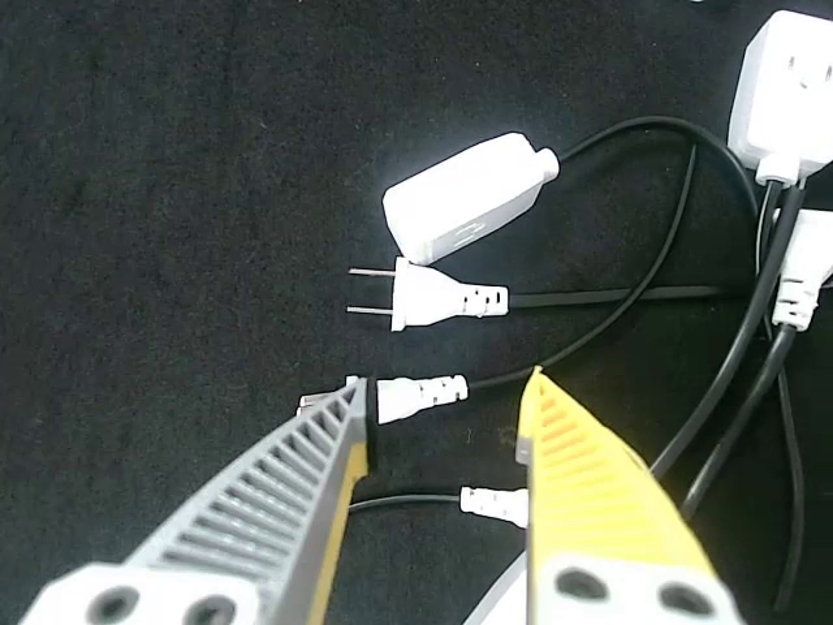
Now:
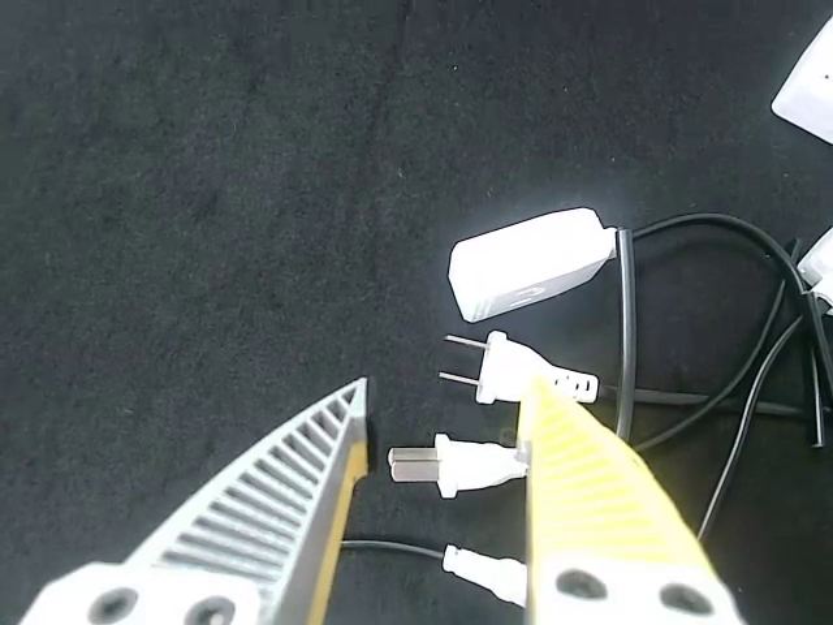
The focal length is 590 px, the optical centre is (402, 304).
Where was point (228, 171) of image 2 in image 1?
[86, 158]
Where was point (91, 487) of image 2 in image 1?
[20, 500]
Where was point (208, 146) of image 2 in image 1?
[61, 136]
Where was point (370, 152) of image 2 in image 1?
[228, 108]
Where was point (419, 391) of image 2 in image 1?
[322, 340]
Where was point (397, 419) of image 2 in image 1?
[306, 372]
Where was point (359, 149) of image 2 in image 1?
[217, 106]
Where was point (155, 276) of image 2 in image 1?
[36, 281]
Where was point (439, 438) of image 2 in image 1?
[347, 381]
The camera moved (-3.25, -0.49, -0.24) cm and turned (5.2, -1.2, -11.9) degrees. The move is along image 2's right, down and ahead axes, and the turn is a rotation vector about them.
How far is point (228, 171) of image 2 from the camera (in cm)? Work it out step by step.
In image 1: (86, 158)
Lens distortion: small
Corrected for the turn = (86, 158) rotated by (-5.2, 1.2, 11.9) degrees = (139, 156)
Disparity in x = 139 − 228 = -89 px
Pixels from centre = 139 − 402 = -263 px
Depth = (focal length × move right − pixels from centre × move ahead) ÷ disparity = (590 × (-3.25) − (-263) × (-0.24)) ÷ (-89) = (-1917.5 − 63.12) ÷ (-89) = -1980.62 ÷ (-89) = 22.3 cm
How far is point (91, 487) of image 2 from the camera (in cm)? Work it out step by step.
In image 1: (20, 500)
Lens distortion: small
Corrected for the turn = (20, 500) rotated by (-5.2, 1.2, 11.9) degrees = (-11, 473)
Disparity in x = -11 − 91 = -102 px
Pixels from centre = -11 − 402 = -413 px
Depth = (focal length × move right − pixels from centre × move ahead) ÷ disparity = (590 × (-3.25) − (-413) × (-0.24)) ÷ (-102) = (-1917.5 − 99.12) ÷ (-102) = -2016.62 ÷ (-102) = 19.8 cm
